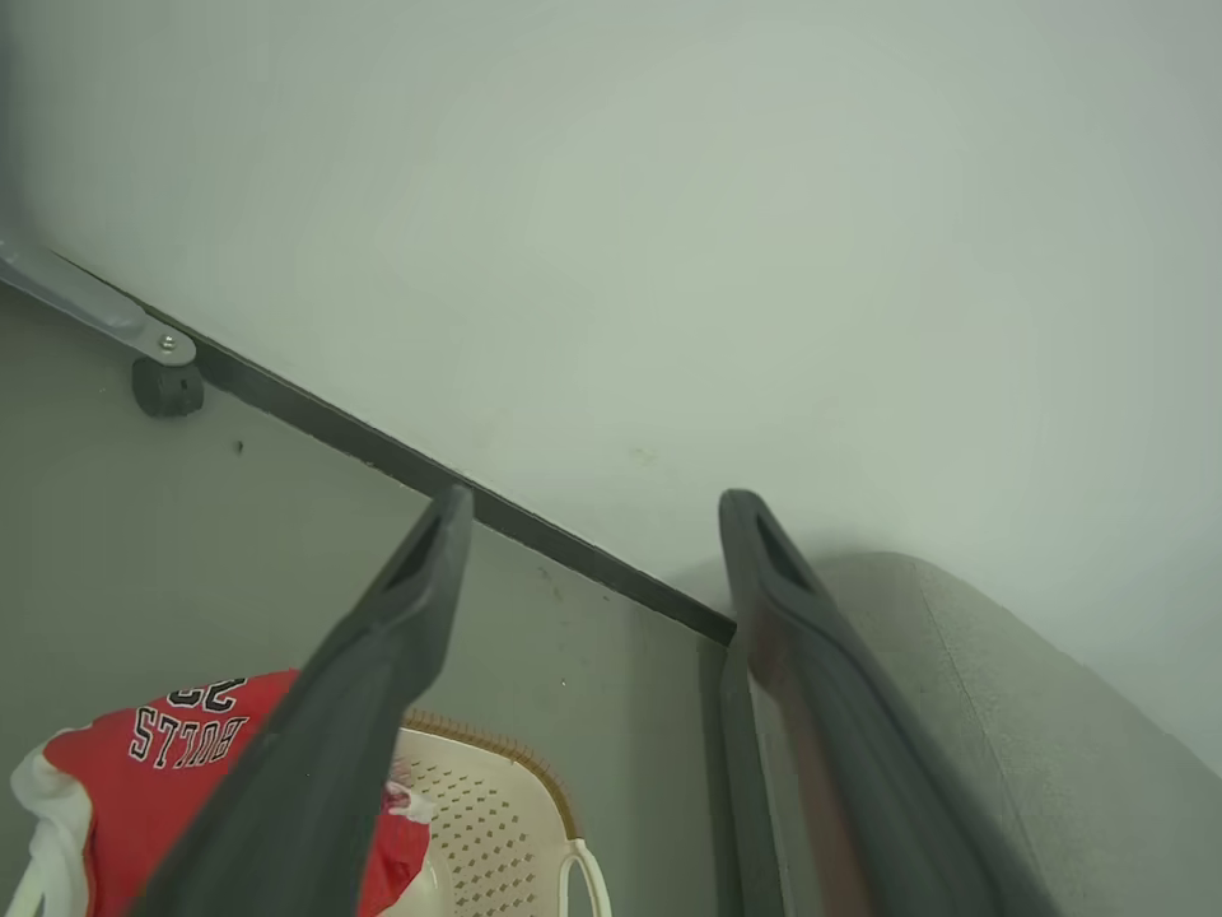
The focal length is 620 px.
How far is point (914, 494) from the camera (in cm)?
70.3
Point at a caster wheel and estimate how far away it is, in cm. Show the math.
Position in the image: (167, 386)
Opposite edges: (133, 387), (203, 387)
Size in pixels = 203 - 133 = 70 px
Real size: about 6.0 cm
Distance from the camera = focal length * real size / size in pixels = 620 * 6.0 / 70 = 53.1 cm
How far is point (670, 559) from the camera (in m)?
0.792
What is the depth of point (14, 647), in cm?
39.8
